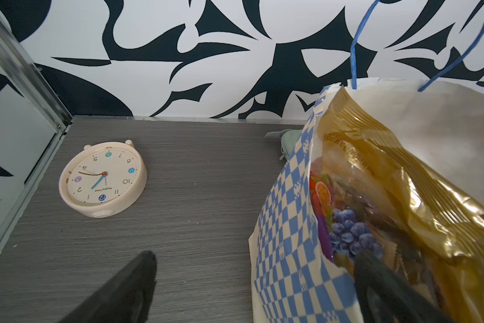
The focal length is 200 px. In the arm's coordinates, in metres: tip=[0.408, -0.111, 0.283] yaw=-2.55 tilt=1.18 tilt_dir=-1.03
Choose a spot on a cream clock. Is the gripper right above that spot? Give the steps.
Cream clock: pixel (102, 179)
Where the gripper would land: (228, 313)
Error right in the image ≈ -0.230 m
Error up in the image ≈ 0.172 m
Image right, in the arm's axes = (cos(yaw), sin(yaw)) = (cos(-2.55), sin(-2.55)) = (-0.830, -0.558)
Image up, in the arm's axes = (-sin(yaw), cos(yaw)) = (0.558, -0.830)
Move = error right × image right + error up × image up = -0.230 × (-0.830, -0.558) + 0.172 × (0.558, -0.830) = (0.287, -0.014) m
New position = tip + move = (0.408, -0.111) + (0.287, -0.014) = (0.695, -0.125) m
Distance to move = √(0.287² + (-0.014)²) = 0.287 m
Lined up (within 0.02 m)? 0.287 ≥ 0.02, so no
